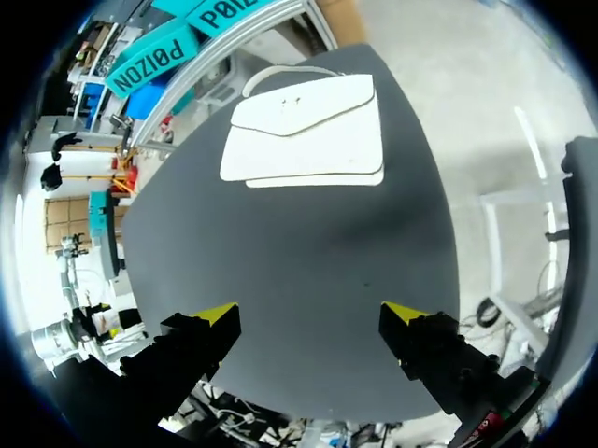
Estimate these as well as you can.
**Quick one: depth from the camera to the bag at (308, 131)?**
191 mm, roughly.

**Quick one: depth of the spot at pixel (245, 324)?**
326 mm, roughly.

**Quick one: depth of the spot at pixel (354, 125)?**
172 mm, roughly.

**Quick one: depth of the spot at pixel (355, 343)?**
246 mm, roughly.

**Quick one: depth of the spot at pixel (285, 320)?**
289 mm, roughly.

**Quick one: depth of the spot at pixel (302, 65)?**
244 mm, roughly.

